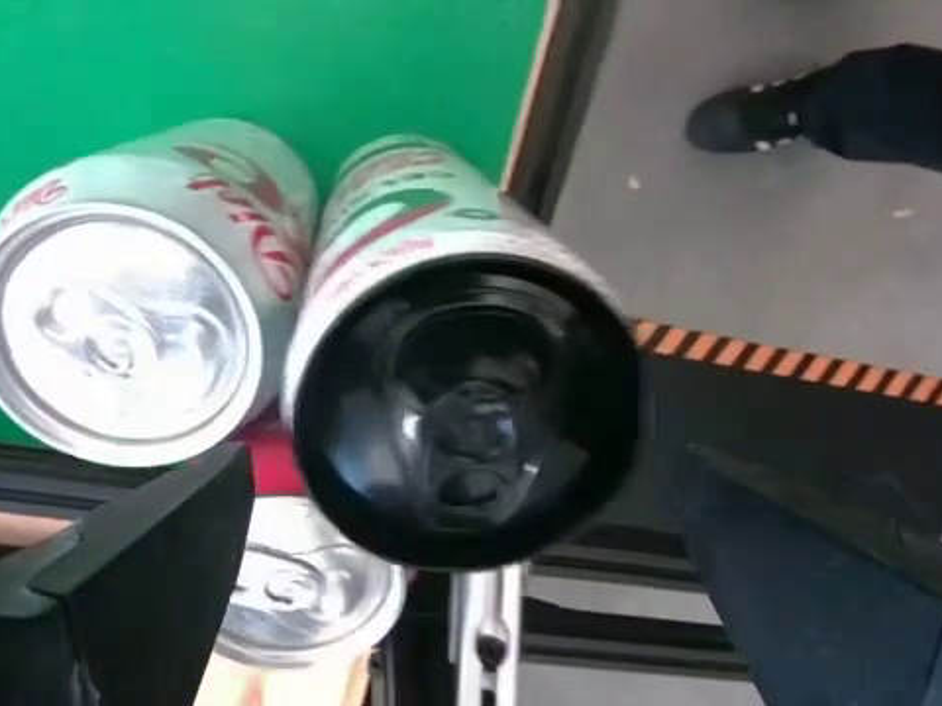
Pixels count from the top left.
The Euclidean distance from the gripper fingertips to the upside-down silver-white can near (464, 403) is 0.021 m.
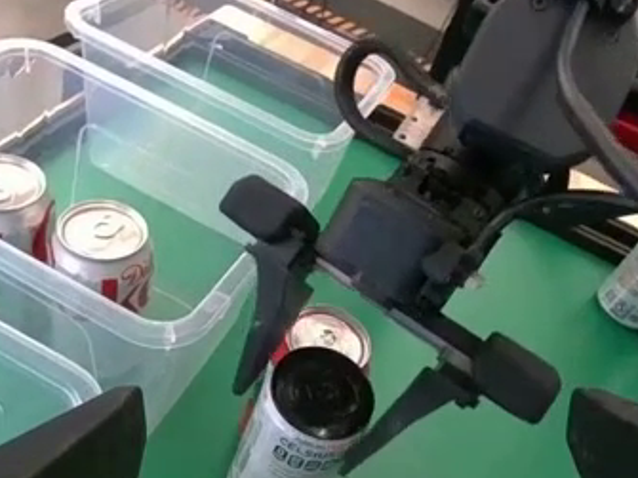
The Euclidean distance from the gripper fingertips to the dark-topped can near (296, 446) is 0.196 m.
